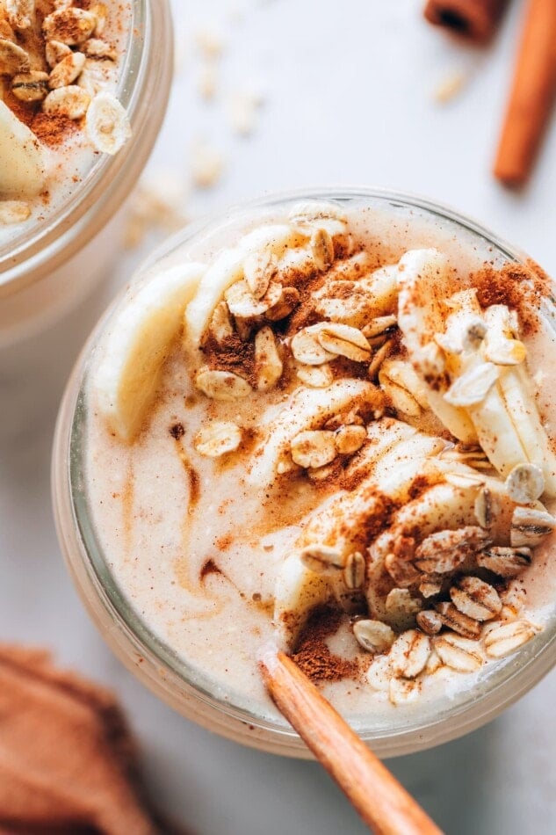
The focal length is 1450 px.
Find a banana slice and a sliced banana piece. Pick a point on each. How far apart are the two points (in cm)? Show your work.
Banana slice: at (356, 516), depth ≈ 19.9 cm
Sliced banana piece: at (142, 346), depth ≈ 20.9 cm
Difference across the image ≈ 3.8 cm
Depth difference = 20.9 - 19.9 = 1.0 cm
Total distance = √(difference across the image² + depth difference²) = √(3.8² + 1.0²) = 3.9 cm
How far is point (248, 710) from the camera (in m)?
0.21
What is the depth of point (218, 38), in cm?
26.2
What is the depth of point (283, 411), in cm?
21.0
